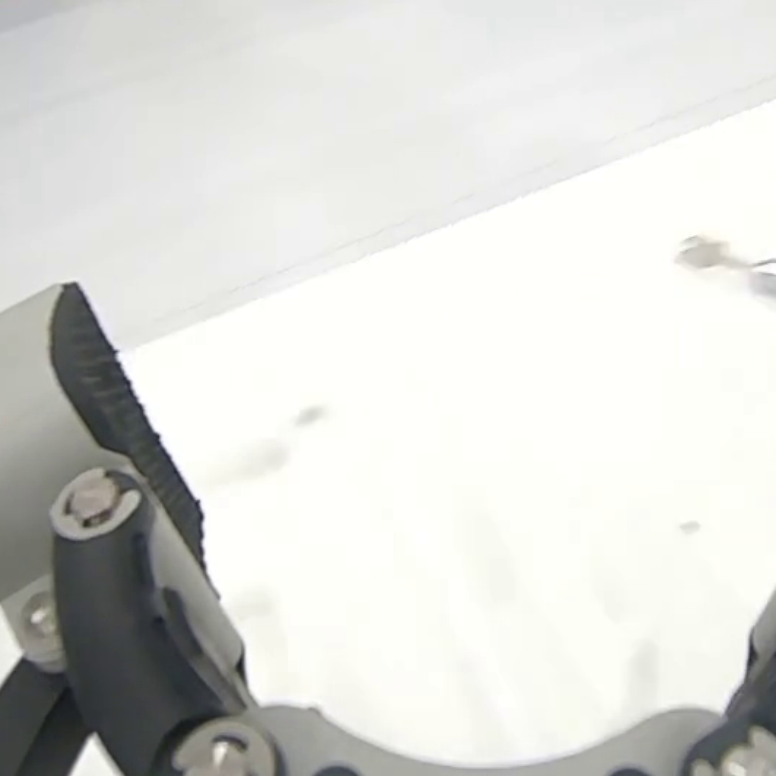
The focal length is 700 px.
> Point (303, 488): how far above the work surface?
1.4 inches
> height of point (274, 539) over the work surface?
1.4 inches
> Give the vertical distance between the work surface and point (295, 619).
1.4 inches
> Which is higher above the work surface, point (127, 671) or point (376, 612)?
point (127, 671)
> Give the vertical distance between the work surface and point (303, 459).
1.4 inches
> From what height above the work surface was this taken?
12.4 inches
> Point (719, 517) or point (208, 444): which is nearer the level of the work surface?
point (719, 517)
